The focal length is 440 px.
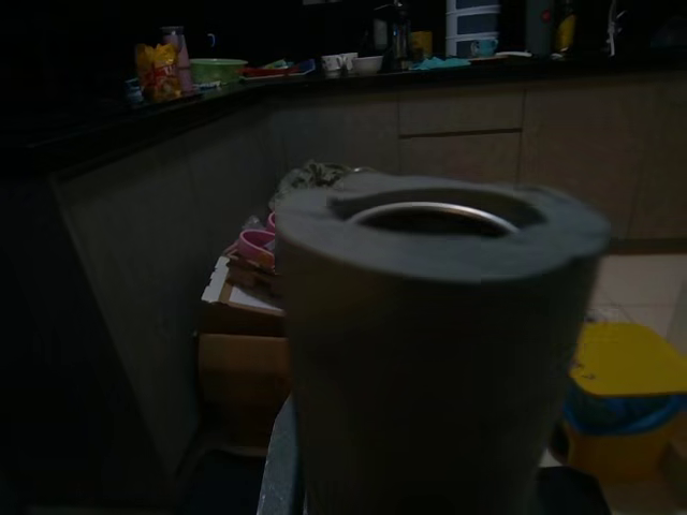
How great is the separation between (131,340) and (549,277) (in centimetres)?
84.4

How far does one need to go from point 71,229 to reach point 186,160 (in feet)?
1.360

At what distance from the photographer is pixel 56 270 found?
2.272ft

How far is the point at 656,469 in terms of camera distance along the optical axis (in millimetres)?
878

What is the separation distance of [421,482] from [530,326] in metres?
0.035

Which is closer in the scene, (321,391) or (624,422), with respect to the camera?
(321,391)

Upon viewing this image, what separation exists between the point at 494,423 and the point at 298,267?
0.043m

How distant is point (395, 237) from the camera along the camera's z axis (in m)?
0.075

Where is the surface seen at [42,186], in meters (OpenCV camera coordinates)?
(-0.440, -0.095, 0.639)

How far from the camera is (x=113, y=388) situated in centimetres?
78.4

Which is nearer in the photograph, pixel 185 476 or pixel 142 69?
pixel 185 476

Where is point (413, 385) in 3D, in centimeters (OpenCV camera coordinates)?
(1.2, 2.2, 7.0)

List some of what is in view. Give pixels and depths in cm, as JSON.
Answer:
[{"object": "yellow bin", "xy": [628, 413], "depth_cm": 80.1}]

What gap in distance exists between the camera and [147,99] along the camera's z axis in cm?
125.4

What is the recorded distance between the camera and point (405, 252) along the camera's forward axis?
0.230 feet

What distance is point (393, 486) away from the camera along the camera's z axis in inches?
3.17

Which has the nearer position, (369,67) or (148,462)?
(148,462)

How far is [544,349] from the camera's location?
72mm
